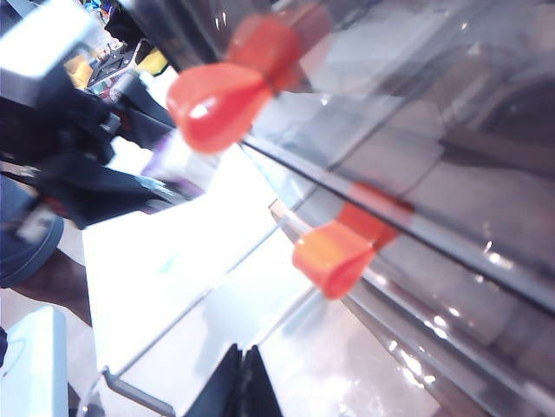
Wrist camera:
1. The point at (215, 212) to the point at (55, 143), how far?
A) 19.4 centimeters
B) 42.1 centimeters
A
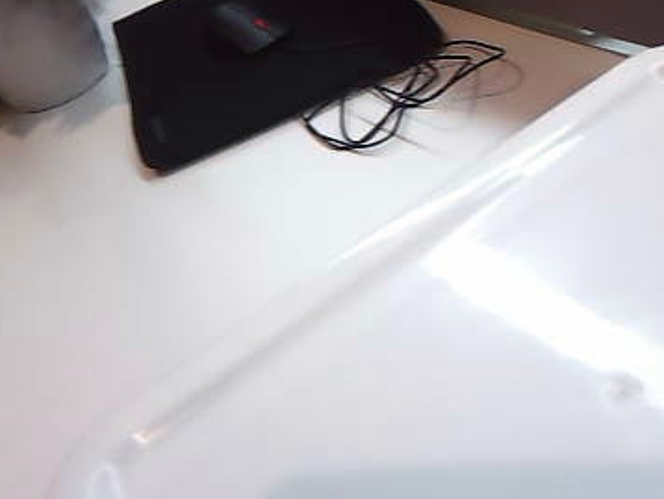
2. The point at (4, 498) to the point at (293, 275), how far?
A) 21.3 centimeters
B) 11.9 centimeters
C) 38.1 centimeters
A
